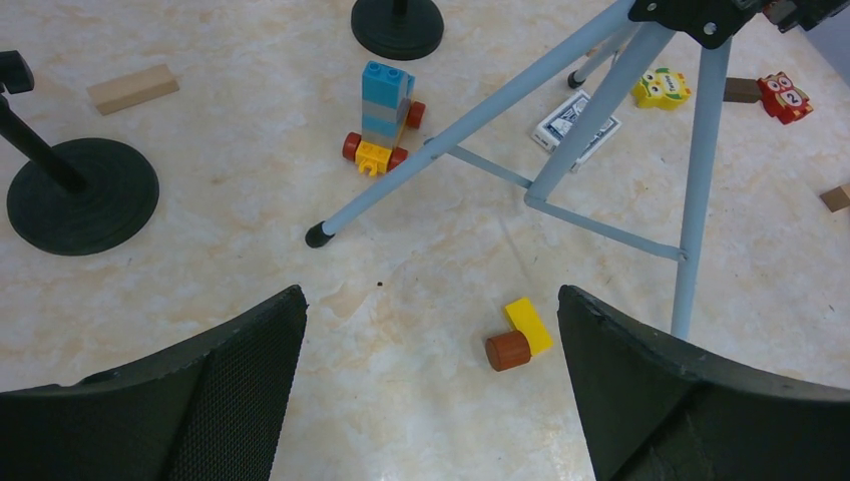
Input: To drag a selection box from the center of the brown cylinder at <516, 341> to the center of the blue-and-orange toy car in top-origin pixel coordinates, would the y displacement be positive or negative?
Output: Negative.
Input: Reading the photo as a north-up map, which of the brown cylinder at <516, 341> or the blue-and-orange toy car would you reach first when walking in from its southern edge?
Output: The brown cylinder.
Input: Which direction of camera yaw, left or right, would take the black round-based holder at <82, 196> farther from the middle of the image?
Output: Right.
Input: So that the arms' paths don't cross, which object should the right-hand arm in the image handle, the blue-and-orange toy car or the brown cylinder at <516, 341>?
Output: The brown cylinder.
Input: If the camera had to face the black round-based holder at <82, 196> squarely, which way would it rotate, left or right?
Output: Left.
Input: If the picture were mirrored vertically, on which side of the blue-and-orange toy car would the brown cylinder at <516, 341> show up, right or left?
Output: Right.
